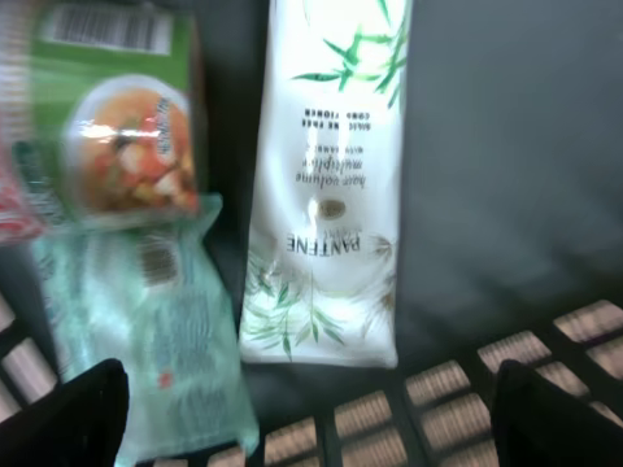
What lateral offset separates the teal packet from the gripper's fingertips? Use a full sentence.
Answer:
Lining my fingers up with the teal packet takes a sideways move of 67 mm left.
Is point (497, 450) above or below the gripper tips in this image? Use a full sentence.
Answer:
In the image, point (497, 450) is below the gripper tips.
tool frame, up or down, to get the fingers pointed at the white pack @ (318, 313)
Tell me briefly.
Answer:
Go down.
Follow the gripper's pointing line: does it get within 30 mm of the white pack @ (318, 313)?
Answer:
No
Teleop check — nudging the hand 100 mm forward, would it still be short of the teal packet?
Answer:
No
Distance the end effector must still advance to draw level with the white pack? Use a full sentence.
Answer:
Projected onto the approach axis, the distance from the fingertips to the white pack comes to 83 mm.
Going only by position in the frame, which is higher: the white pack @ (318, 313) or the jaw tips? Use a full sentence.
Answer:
In the frame, the white pack @ (318, 313) appears higher than the jaw tips.
